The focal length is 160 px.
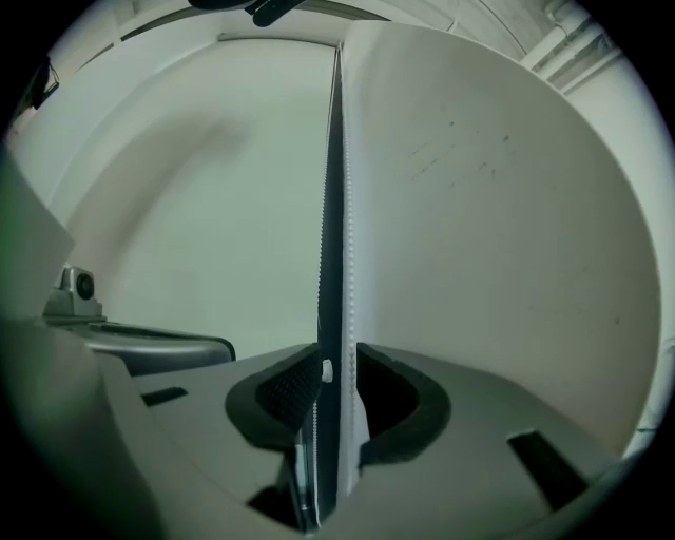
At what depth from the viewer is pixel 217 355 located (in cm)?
6.0

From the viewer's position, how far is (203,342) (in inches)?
2.27

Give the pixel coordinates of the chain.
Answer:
(349, 232)
